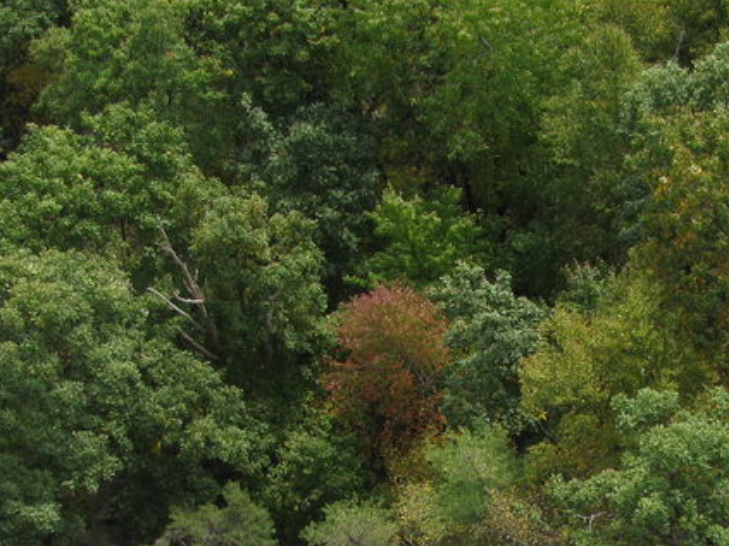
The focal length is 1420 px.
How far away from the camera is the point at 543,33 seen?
4331 centimetres

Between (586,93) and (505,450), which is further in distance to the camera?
(586,93)

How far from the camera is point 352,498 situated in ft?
128

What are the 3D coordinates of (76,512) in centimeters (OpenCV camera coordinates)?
(-804, 668, 3939)

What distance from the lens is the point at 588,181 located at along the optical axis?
138 feet

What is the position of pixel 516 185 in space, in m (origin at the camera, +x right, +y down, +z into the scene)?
(4.81, -2.74, 45.59)

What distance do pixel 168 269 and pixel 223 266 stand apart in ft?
6.53

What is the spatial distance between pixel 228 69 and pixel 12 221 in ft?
28.1

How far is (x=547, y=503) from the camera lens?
33.1 m

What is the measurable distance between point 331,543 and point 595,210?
1362 centimetres

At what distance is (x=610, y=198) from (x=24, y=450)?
17.9 m

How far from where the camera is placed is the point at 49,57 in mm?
50764

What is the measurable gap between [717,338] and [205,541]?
1419cm

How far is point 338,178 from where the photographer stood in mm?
44537

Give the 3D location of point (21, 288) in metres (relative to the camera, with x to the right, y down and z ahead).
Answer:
(-8.68, 0.42, 36.33)

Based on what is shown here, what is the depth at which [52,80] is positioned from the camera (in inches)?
2014

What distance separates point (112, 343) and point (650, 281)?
13.9 m

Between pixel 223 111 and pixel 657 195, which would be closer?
pixel 657 195

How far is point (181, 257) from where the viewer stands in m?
42.7

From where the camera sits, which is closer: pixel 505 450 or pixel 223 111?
pixel 505 450

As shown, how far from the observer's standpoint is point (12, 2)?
54.9 m
